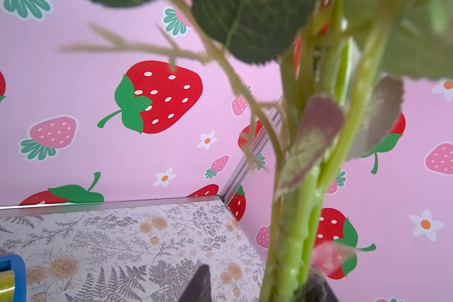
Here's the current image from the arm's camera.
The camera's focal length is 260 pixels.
<question>Compute the up-down displacement of the tape at (2,288) from the gripper's pointing axis in the gripper frame.</question>
<answer>down: 22.2 cm</answer>
<question>Sideways, where's the tape at (2,288) compared to the fingertips?</question>
<answer>left: 32.3 cm</answer>
